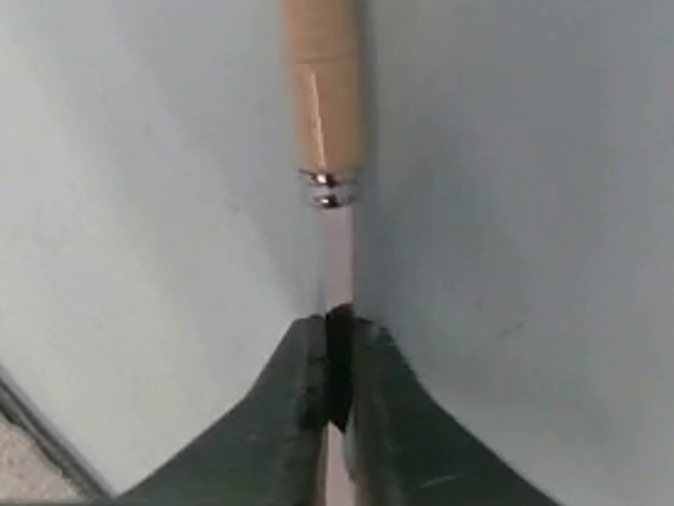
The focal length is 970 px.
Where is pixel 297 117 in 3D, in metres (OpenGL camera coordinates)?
(-0.006, 0.020, -0.138)

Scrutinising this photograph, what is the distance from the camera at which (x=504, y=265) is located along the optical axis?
0.463 ft

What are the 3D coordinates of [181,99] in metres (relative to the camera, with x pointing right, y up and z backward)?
(-0.026, 0.026, -0.160)

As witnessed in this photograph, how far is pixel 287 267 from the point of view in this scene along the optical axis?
159 mm

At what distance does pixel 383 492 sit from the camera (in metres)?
0.08

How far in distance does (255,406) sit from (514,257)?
0.172ft

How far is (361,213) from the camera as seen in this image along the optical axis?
14.7 centimetres

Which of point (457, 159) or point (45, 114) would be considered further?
point (45, 114)

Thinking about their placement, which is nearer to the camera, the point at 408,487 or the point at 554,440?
the point at 408,487

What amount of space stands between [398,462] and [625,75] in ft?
0.22

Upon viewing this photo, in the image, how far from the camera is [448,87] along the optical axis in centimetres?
13.6

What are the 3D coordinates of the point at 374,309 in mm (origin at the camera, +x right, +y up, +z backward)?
(6, -9, -152)

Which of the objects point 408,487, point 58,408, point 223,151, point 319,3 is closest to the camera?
point 408,487

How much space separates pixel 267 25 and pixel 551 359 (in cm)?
6.7

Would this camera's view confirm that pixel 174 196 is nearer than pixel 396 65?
No

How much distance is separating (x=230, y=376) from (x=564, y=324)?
0.06 m

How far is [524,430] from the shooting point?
0.15 metres

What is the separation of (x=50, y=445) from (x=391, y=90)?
11.1cm

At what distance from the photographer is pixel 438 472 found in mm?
85

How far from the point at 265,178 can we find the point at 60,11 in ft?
0.16

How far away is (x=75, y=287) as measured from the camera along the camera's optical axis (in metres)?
0.18

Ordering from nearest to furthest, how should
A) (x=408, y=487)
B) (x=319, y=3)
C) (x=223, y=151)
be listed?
(x=408, y=487) < (x=319, y=3) < (x=223, y=151)

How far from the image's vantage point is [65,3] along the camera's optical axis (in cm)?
16.4
